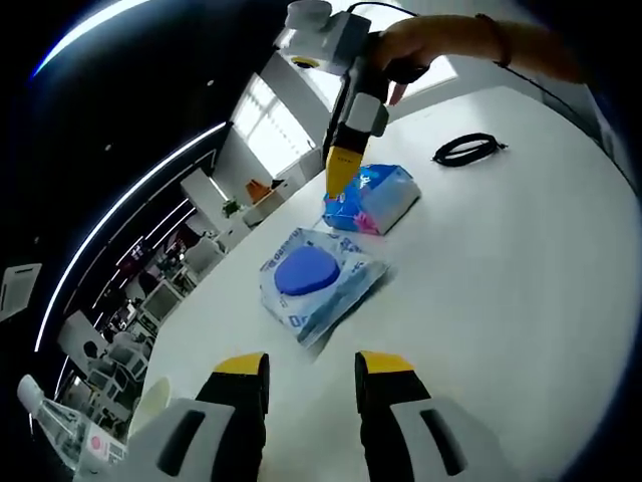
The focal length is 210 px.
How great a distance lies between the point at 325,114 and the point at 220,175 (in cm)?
421.8

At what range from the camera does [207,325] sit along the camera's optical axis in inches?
15.53

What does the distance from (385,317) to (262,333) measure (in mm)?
161

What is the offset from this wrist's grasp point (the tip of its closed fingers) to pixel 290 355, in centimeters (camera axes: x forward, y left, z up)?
(6.6, 2.4, -4.9)

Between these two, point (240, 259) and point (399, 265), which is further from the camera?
point (240, 259)

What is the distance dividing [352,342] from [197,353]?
0.317 m

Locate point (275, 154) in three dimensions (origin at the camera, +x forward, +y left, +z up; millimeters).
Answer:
(4164, 908, 2169)

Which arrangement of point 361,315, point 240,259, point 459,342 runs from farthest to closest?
point 240,259, point 361,315, point 459,342

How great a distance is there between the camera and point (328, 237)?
316mm

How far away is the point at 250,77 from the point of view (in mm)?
2902

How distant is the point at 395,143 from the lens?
693 mm

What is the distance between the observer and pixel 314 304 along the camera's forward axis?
0.655 ft

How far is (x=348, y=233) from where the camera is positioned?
0.326 m

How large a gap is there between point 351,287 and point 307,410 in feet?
0.377

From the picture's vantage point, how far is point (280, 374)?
0.578ft

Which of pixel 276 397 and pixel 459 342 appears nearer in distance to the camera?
pixel 459 342

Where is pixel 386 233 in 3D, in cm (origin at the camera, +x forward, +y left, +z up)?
(25.9, -8.8, 2.7)

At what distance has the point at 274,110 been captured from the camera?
10.701 ft

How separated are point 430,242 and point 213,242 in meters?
3.270

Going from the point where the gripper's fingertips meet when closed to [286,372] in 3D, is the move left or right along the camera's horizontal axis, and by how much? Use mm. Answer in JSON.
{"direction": "left", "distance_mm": 26}

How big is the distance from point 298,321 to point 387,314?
80mm

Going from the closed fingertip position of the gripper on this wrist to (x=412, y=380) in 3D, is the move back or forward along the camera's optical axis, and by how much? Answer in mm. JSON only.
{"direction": "back", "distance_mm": 50}

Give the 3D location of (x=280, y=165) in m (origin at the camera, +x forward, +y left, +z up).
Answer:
(4.335, 0.814, 1.966)

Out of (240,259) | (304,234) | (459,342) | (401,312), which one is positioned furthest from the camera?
(240,259)

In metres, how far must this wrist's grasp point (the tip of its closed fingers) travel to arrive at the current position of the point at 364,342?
0.053

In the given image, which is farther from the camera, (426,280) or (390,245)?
(390,245)

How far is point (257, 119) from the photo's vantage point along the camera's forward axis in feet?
12.049
